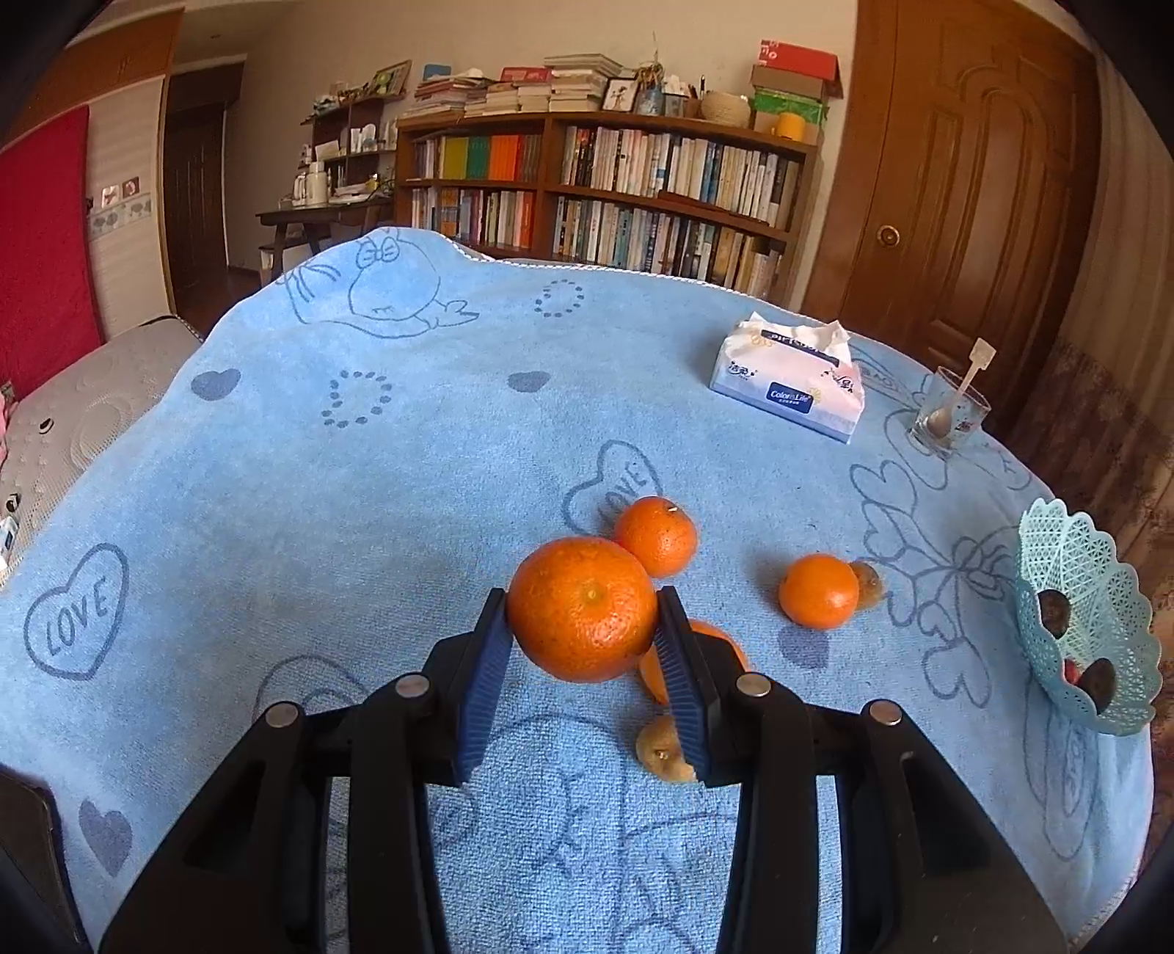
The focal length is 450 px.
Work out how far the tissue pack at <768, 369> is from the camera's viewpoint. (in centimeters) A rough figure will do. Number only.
32

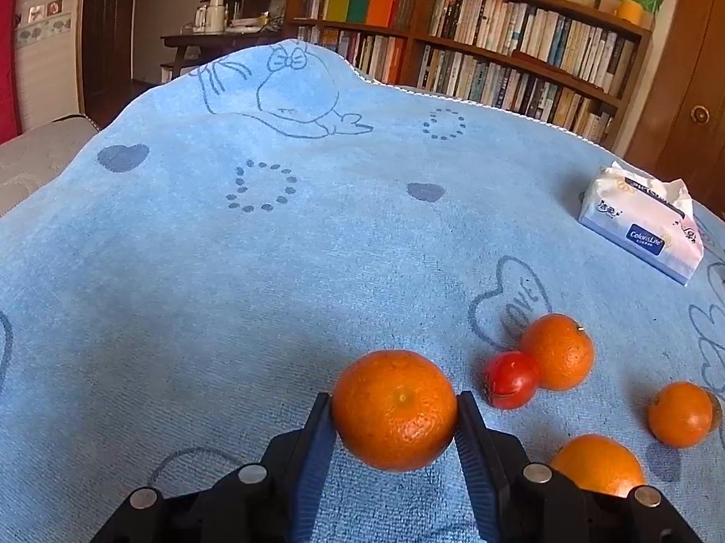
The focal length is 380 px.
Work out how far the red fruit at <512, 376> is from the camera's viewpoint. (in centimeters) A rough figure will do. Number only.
16

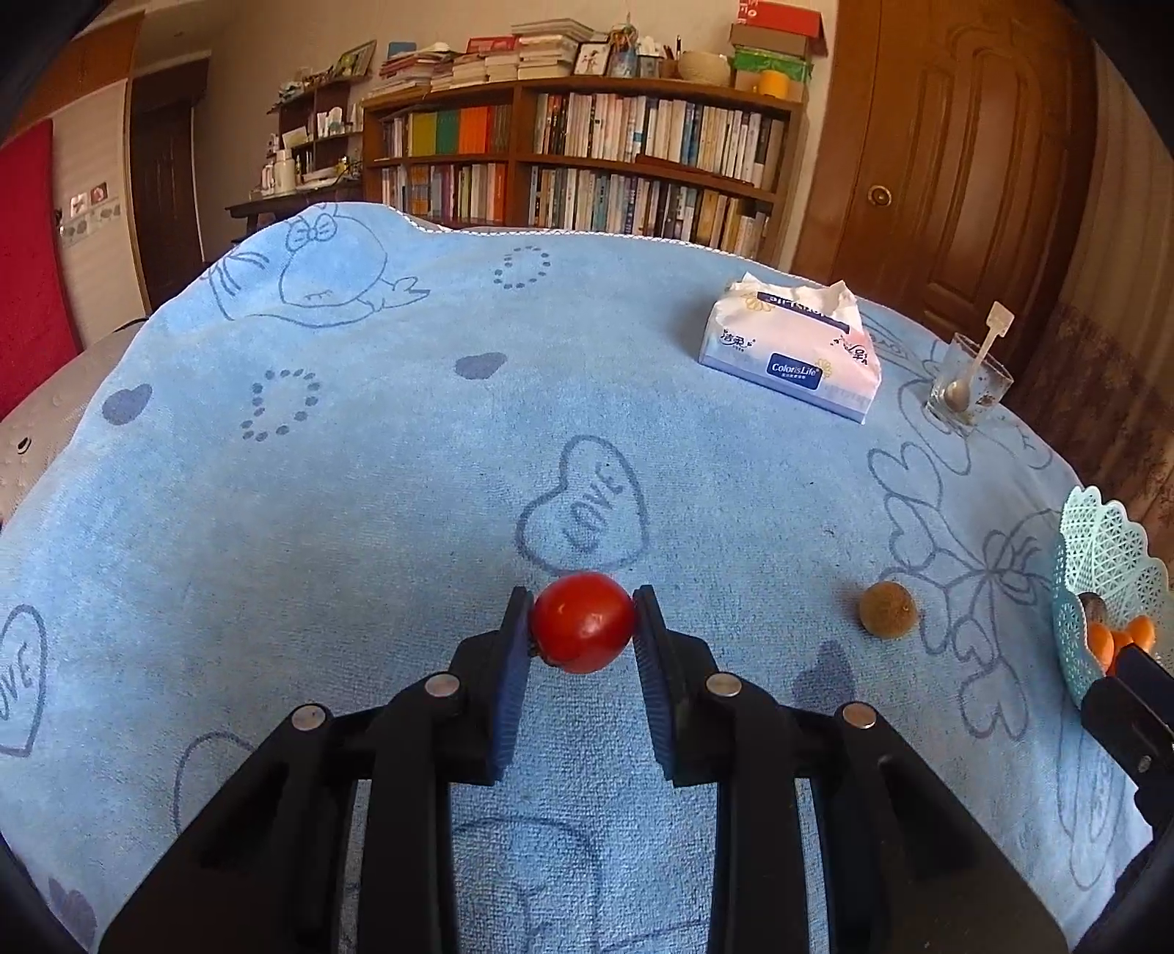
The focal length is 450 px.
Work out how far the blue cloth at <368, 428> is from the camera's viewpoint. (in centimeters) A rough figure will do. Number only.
22

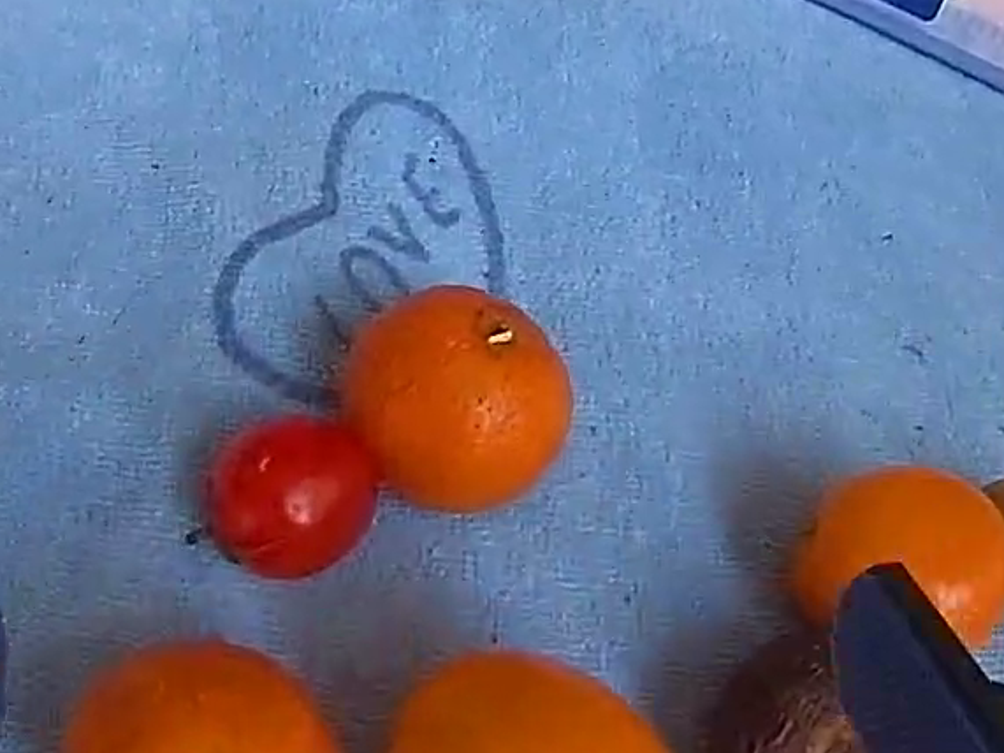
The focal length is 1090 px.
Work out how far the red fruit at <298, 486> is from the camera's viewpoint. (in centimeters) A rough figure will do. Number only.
17

